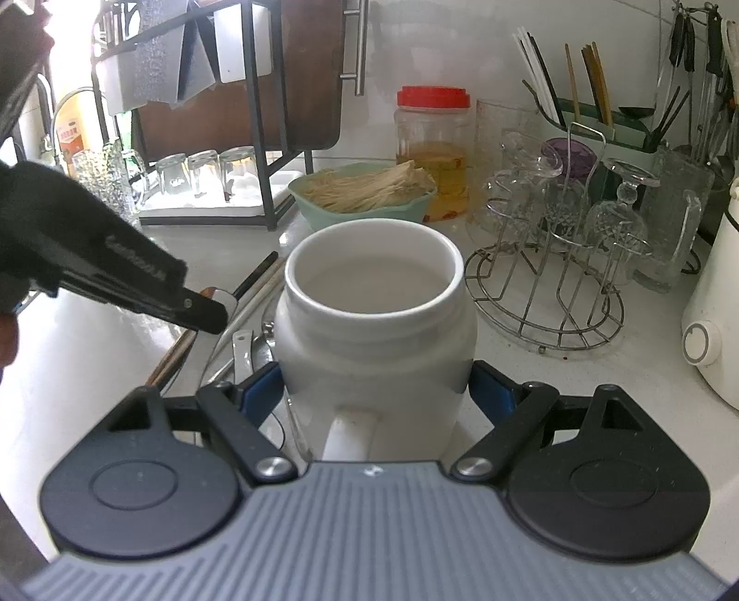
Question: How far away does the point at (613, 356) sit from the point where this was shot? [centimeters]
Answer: around 23.6 centimeters

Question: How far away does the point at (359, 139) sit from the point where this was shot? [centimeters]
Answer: around 49.5 centimeters

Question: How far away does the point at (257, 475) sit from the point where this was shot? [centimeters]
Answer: around 5.3 centimeters

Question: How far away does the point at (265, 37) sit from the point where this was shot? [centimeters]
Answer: around 32.9 centimeters

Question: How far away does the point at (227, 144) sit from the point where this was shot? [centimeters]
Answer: around 45.3 centimeters

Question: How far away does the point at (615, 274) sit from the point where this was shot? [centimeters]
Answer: around 28.7 centimeters

